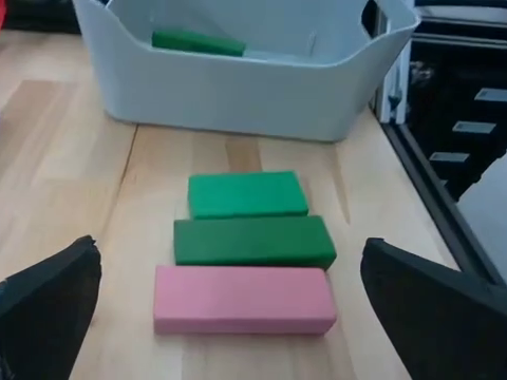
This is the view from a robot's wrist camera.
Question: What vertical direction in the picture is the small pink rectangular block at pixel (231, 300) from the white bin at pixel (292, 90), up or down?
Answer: down

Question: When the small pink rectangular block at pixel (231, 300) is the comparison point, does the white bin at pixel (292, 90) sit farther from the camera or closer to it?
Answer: farther

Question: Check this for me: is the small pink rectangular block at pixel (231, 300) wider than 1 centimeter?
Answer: yep

